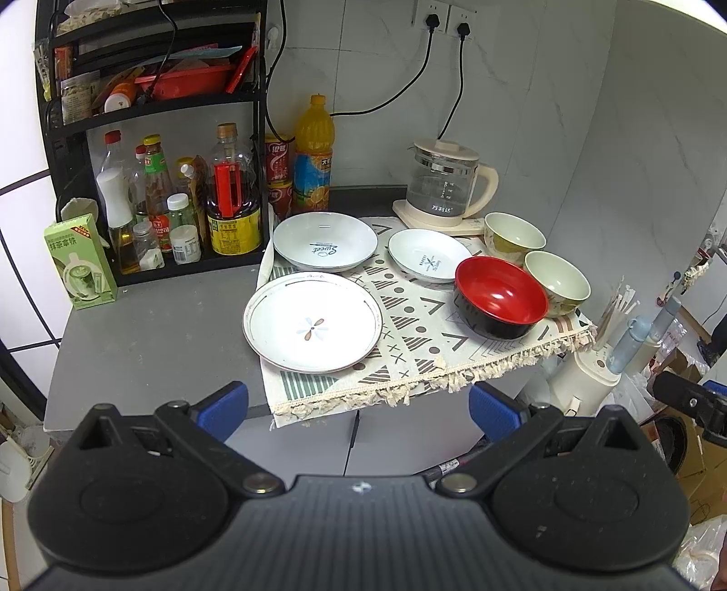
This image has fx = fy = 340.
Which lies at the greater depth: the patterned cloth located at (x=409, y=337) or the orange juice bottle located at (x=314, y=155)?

the orange juice bottle

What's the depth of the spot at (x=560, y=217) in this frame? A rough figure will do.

About 45 inches from the camera.

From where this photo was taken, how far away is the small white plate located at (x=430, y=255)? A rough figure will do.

Depth: 26 inches.

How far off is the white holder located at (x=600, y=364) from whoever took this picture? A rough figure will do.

It's about 33 inches away.

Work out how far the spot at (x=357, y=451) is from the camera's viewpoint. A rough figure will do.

The depth is 25 inches.

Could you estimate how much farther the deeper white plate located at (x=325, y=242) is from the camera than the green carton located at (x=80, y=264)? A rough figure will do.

Roughly 10 inches farther from the camera.

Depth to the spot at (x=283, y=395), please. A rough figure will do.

Roughly 16 inches.

